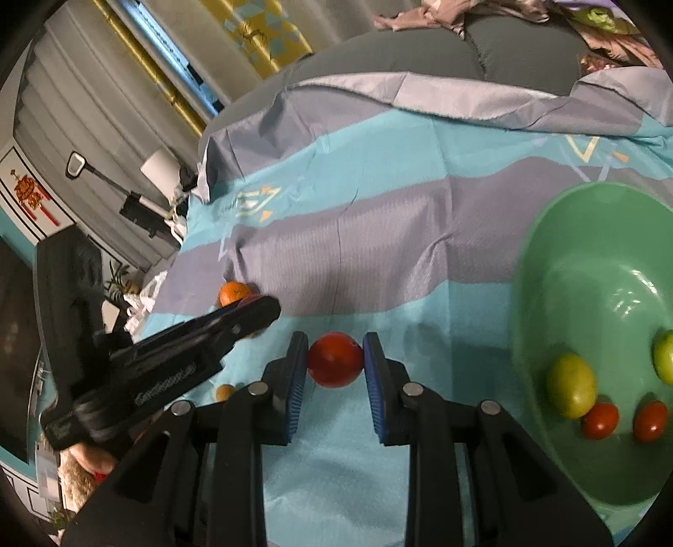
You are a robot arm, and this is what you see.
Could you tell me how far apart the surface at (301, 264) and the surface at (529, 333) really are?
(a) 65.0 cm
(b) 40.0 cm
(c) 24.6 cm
c

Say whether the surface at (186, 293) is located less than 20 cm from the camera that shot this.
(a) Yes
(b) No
b

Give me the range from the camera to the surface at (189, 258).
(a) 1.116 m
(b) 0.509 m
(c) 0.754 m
b

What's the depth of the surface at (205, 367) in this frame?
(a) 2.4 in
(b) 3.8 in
b

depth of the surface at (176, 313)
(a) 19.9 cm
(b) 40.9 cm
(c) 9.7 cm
b

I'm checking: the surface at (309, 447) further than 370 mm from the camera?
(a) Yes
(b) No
b

